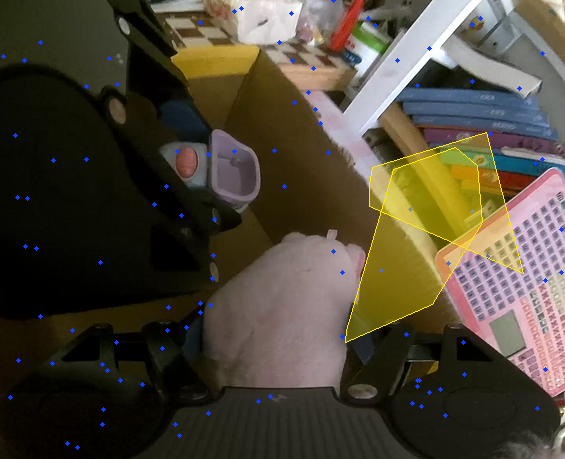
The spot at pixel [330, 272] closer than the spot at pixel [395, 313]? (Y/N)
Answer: Y
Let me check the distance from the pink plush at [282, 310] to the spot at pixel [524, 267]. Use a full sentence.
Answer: The segment joining the pink plush at [282, 310] and the spot at pixel [524, 267] has a length of 338 millimetres.
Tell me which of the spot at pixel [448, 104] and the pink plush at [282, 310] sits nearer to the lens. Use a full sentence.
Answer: Between the spot at pixel [448, 104] and the pink plush at [282, 310], the one more in the foreground is the pink plush at [282, 310].
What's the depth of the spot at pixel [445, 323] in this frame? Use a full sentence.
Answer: Along the camera's viewing axis, the spot at pixel [445, 323] is 136 millimetres out.
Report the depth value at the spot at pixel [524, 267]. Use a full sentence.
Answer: The camera sees the spot at pixel [524, 267] at a depth of 261 millimetres.
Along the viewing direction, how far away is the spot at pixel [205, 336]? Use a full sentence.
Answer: The z-distance from the camera to the spot at pixel [205, 336] is 108 millimetres.
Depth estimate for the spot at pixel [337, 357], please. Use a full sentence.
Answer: The spot at pixel [337, 357] sits 108 millimetres from the camera.
